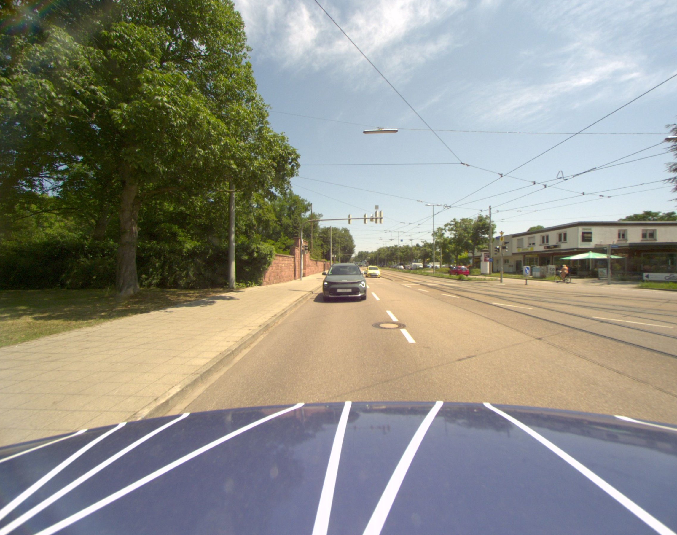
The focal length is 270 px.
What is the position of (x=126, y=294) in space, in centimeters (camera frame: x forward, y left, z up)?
(1024, 777, -100)

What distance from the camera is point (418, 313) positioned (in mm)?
8490

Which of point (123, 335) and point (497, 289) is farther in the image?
point (497, 289)

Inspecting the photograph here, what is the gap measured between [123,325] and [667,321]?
14.6m

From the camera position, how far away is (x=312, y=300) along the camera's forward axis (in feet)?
40.7

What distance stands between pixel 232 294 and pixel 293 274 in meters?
10.8

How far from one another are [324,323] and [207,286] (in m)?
9.13

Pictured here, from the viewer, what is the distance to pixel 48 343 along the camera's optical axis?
531 centimetres

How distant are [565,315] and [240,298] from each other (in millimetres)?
11754

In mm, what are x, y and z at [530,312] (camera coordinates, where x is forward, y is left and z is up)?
(8898, -6519, -1506)

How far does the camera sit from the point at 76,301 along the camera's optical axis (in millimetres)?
10188

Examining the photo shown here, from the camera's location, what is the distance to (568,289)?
1744 centimetres

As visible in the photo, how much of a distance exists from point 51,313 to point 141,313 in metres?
2.43

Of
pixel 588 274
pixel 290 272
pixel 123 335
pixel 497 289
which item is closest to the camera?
pixel 123 335

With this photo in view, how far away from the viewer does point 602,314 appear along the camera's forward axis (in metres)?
8.54

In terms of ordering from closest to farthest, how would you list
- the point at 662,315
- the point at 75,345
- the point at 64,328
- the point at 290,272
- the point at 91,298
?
the point at 75,345 → the point at 64,328 → the point at 662,315 → the point at 91,298 → the point at 290,272

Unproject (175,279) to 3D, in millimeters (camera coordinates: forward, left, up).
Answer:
(13961, 8186, -591)

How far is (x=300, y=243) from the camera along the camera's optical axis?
2581cm

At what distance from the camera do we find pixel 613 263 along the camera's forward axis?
26.2 m

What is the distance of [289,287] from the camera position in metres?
16.8

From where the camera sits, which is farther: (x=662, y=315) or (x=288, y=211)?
(x=288, y=211)

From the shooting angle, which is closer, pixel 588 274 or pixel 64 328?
pixel 64 328

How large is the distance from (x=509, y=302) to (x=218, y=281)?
1447cm
